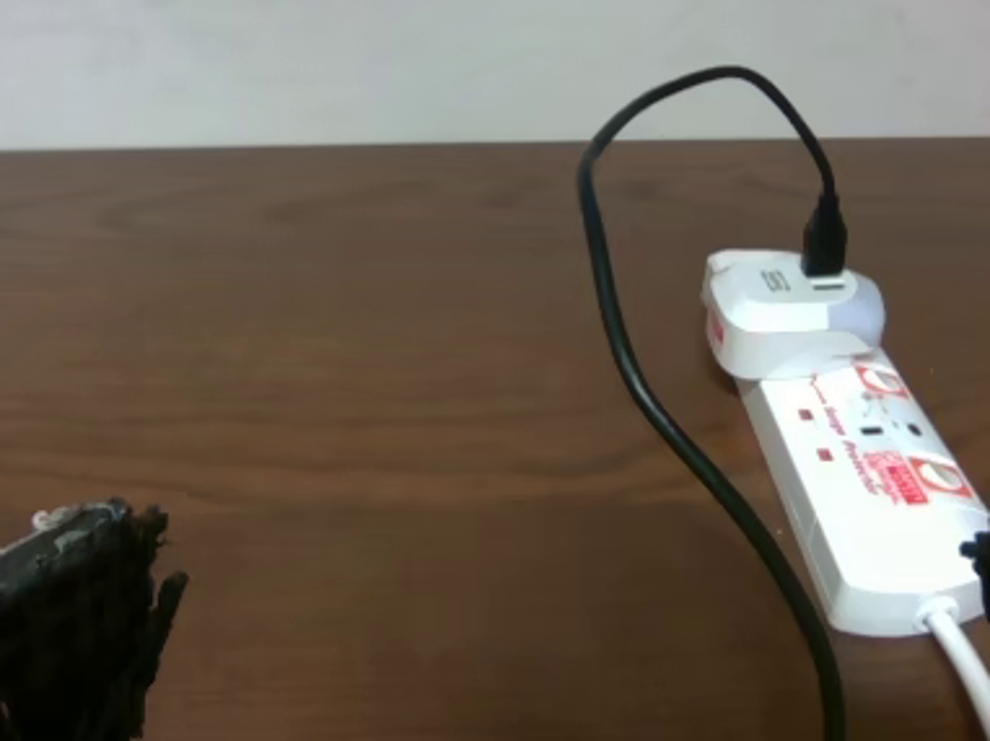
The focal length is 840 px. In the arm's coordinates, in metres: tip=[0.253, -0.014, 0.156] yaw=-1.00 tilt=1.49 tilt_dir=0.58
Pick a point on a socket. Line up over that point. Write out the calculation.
Socket: pixel (869, 488)
Going straight down, the gripper lands: below the image
Offset right in the image: about 0.109 m
Offset up in the image: about 0.156 m
Image right, in the arm's axes = (cos(yaw), sin(yaw)) = (cos(-1.00), sin(-1.00)) = (0.540, -0.841)
Image up, in the arm's axes = (-sin(yaw), cos(yaw)) = (0.841, 0.540)
Move = offset right * image right + offset up * image up = 0.109 * (0.540, -0.841) + 0.156 * (0.841, 0.540) = (0.190, -0.007) m
Target = tip + move = (0.253, -0.014) + (0.190, -0.007) = (0.443, -0.021) m
Length of the move = sqrt(0.190^2 + (-0.007)^2) = 0.190 m
Lined up to begin with (within 0.02 m)? 0.190 >= 0.02, so no
